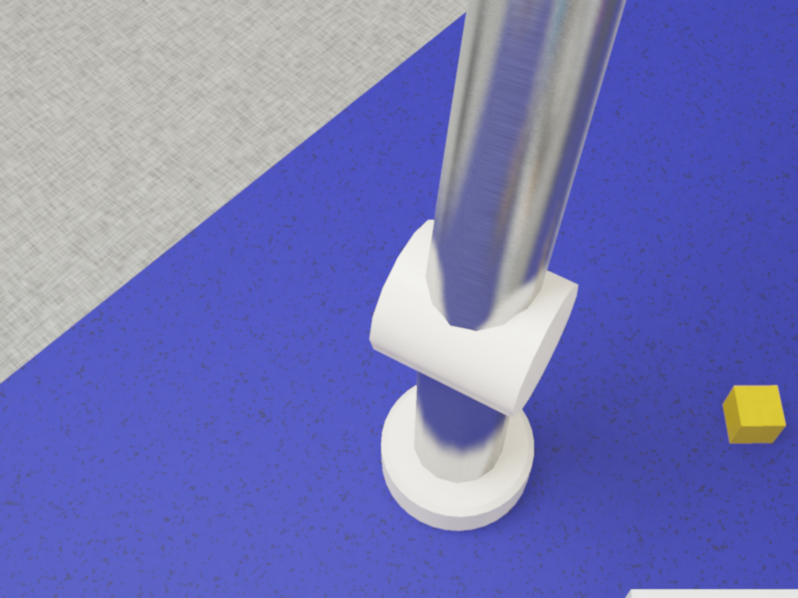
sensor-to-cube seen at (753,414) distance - 72 centimeters
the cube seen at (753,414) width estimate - 4 centimeters
